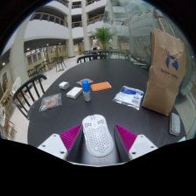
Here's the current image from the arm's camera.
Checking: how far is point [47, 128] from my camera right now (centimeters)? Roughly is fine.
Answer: The range from the camera to point [47, 128] is 20 centimeters.
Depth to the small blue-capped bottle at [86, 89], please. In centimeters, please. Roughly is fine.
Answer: The z-distance from the camera to the small blue-capped bottle at [86, 89] is 27 centimeters.
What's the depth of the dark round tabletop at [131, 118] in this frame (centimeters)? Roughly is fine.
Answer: From the viewpoint of this photo, the dark round tabletop at [131, 118] is 22 centimeters away.
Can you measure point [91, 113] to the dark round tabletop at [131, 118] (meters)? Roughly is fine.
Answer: The estimated distance from the dark round tabletop at [131, 118] to point [91, 113] is 0.13 meters.
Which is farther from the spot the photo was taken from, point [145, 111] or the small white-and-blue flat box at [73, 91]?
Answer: Of point [145, 111] and the small white-and-blue flat box at [73, 91], the one farther from the camera is the small white-and-blue flat box at [73, 91].
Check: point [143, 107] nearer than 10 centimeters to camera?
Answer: no
